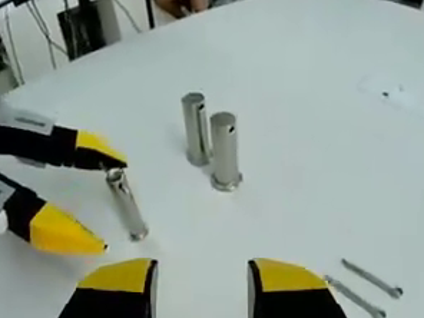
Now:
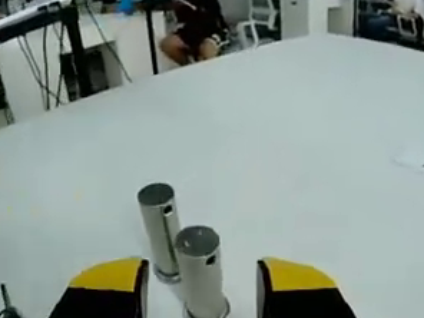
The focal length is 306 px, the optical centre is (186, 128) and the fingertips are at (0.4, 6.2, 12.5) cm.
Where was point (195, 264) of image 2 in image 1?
[221, 135]
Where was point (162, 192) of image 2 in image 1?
[196, 97]
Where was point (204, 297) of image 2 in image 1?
[225, 164]
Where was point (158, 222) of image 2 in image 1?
[193, 116]
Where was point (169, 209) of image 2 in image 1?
[202, 107]
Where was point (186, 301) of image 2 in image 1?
[213, 172]
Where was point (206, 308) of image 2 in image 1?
[227, 174]
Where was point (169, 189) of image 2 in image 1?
[201, 95]
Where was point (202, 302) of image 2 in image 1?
[224, 169]
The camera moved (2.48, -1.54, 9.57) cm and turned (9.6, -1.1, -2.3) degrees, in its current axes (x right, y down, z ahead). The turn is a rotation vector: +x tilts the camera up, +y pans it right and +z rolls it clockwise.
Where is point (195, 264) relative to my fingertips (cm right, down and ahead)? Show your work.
Same point in image 1: (221, 135)
Lens distortion: too large to triangulate
Depth by eye ≈ 12.0 cm
Right of the camera ≈ 0.4 cm
Down from the camera ≈ 5.8 cm
From the fingertips = (right, down, depth) - fingertips = (0.4, 5.8, 12.0) - (0.4, 6.2, 12.5) = (0.0, -0.4, -0.5) cm
If I closed now, would that point be between the fingertips? yes
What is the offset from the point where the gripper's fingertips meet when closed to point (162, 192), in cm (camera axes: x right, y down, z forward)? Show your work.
Same point in image 1: (196, 97)
Lens distortion: small
Without the rotation = (196, 97) rotated by (-9.6, 1.1, 2.3) degrees = (202, 149)
Disparity in y = 149 - 192 = -43 px
Pixels from centre = 149 - 128 = 21 px
Depth = (focal length · move down - pixels from centre · move ahead) / disparity = (306 · (-1.54) - 21 · 9.57) / (-43) = (-471.24 - 200.97) / (-43) = -672.21 / (-43) = 15.6 cm
Right of the camera = (x - centre x) · depth / focal length = (162 - 186) · 15.6 / 306 = -1.2 cm
Down from the camera = (y - centre y) · depth / focal length = (192 - 128) · 15.6 / 306 = 3.3 cm
From the fingertips = (right, down, depth) - fingertips = (-1.2, 3.3, 15.6) - (0.4, 6.2, 12.5) = (-1.6, -2.9, 3.1) cm
If I closed now, would that point be between the fingertips? no
